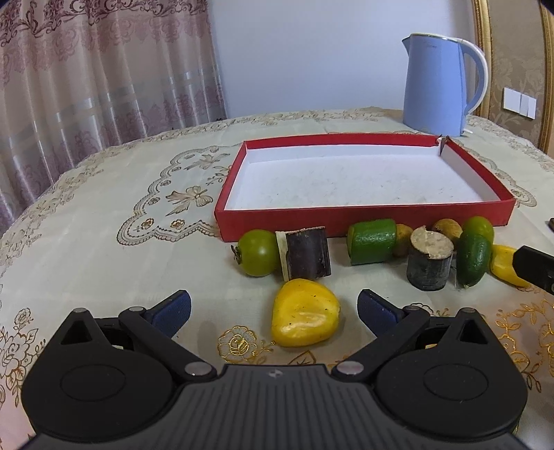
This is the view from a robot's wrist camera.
**Question:** If the two were slid sideways, each keeping its distance from the camera, until they overlapped in the picture, which of the yellow pear-shaped fruit at <306, 310> or the light blue kettle would be partly hidden?
**Answer:** the light blue kettle

**Question:** Using pixel coordinates with the origin at the top-left corner, does the yellow pear-shaped fruit at <306, 310> have a larger x value than the light blue kettle?
**Answer:** no

**Question:** With image x growing to the right, if the target is the yellow pear-shaped fruit at <306, 310> and the gripper is at the light blue kettle, is the error (target x minus gripper x) negative or positive?
**Answer:** negative

**Question:** If an editor dragged the two together until they overlapped, respecting occlusion by depth, which of the light blue kettle or the yellow pear-shaped fruit at <306, 310> would get covered?
**Answer:** the light blue kettle

